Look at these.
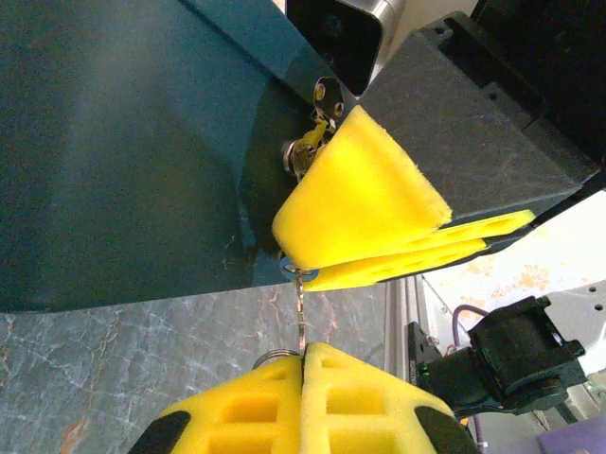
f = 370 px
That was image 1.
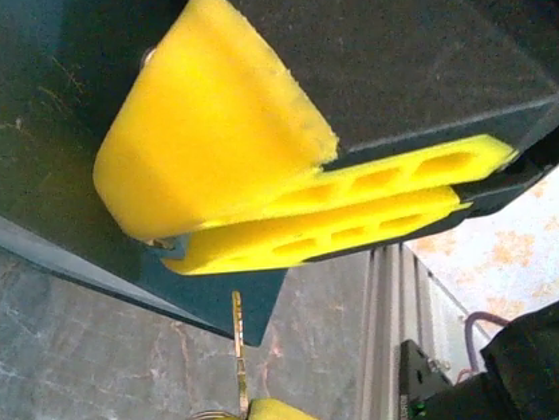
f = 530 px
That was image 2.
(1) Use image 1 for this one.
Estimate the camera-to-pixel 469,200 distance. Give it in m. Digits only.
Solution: 0.082
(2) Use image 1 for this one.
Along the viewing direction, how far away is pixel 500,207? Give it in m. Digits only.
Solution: 0.082
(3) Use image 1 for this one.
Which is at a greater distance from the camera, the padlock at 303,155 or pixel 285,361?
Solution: padlock at 303,155
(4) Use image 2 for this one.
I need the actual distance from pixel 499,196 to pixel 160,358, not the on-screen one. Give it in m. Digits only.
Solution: 0.196
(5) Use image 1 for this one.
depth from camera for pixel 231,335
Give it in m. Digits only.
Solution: 0.229
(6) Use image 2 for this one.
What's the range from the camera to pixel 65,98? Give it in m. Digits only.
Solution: 0.093
